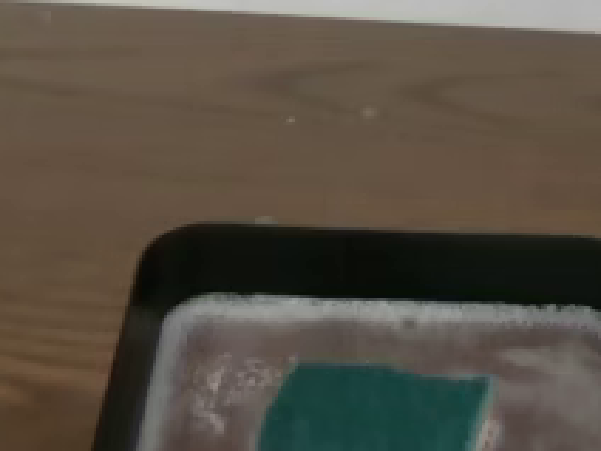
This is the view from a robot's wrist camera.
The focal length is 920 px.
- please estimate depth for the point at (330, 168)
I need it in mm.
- 456 mm
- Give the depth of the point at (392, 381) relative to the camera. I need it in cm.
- 29.7 cm
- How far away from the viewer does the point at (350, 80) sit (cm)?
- 53.2 cm
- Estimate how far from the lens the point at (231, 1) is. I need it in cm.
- 59.8 cm
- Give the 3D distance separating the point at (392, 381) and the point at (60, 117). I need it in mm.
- 266 mm
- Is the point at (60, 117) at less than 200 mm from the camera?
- no
